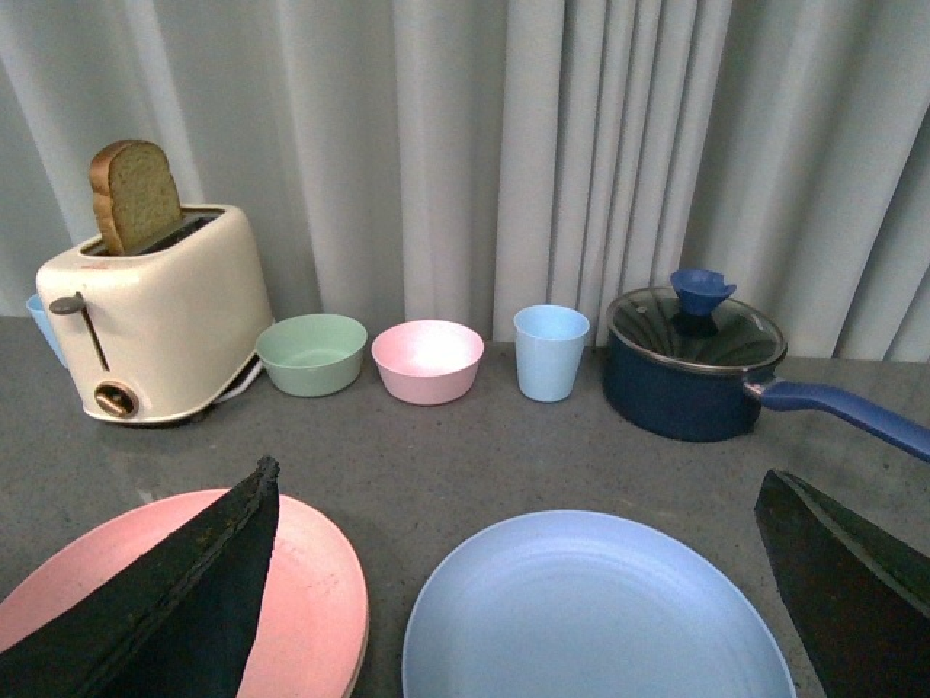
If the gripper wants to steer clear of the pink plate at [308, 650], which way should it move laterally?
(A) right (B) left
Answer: A
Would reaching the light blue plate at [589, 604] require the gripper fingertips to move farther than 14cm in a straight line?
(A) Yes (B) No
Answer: A
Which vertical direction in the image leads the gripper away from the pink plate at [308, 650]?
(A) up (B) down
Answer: A
